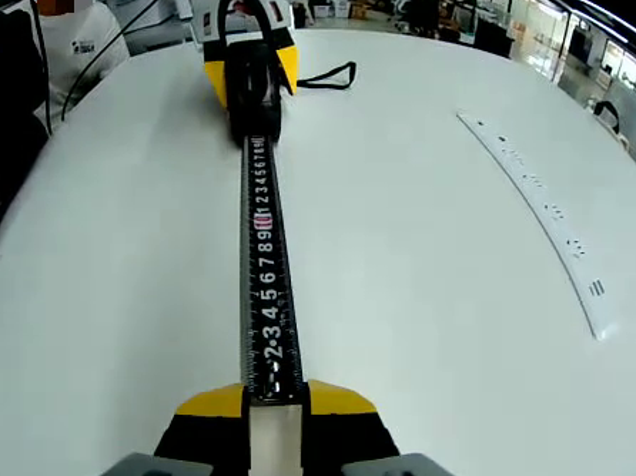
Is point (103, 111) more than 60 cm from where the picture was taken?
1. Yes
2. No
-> 2
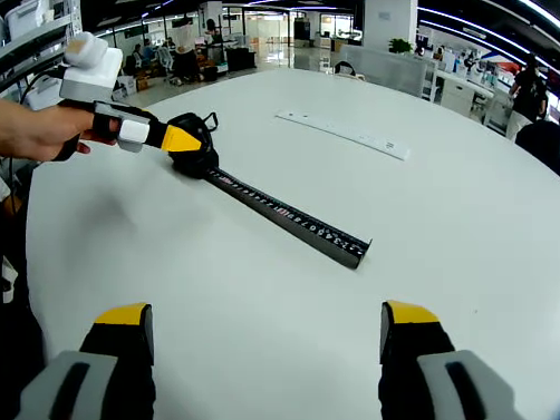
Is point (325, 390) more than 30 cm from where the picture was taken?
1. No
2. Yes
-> 1
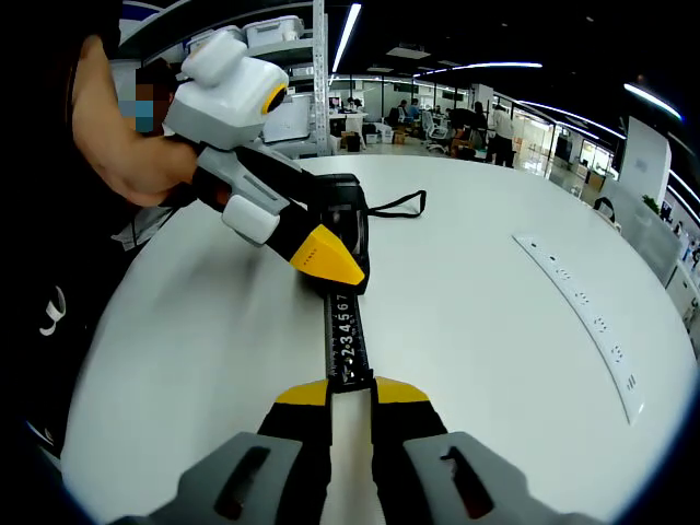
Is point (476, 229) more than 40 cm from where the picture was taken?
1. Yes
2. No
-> 2
